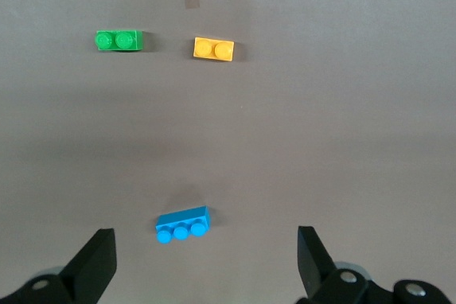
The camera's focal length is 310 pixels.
[request] What's the blue three-stud brick at (183, 224)'s width? Answer in m. Return JSON.
[reply] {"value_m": 0.055}
[request] how long the blue three-stud brick at (183, 224) in real life
Answer in m. Return JSON.
[reply] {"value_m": 0.101}
[request] Estimate the distance that separates the green brick at (119, 40) and the blue three-stud brick at (183, 224). Answer in m. Return JSON.
[reply] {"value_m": 0.339}
